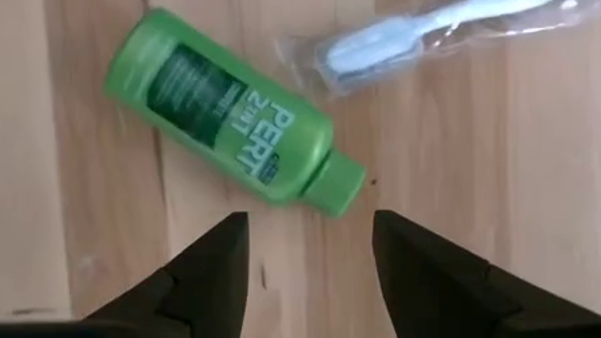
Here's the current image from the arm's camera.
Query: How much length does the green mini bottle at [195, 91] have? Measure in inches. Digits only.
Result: 3.7
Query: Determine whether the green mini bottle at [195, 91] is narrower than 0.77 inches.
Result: nope
